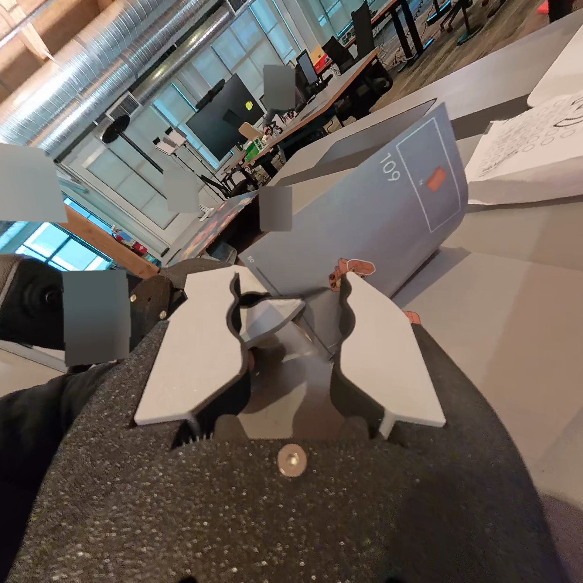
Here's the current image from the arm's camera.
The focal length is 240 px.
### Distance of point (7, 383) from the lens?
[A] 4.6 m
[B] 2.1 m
B

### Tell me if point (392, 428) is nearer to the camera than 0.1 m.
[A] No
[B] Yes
B

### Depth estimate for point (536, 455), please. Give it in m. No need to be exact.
0.1 m

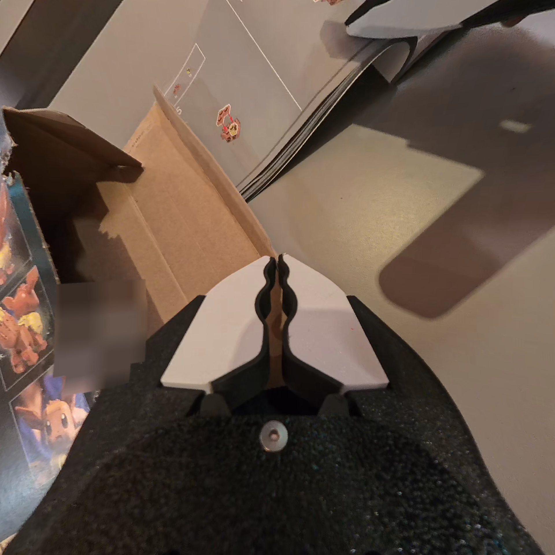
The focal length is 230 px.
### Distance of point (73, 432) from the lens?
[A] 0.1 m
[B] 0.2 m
A

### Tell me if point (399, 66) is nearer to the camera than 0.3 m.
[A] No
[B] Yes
B

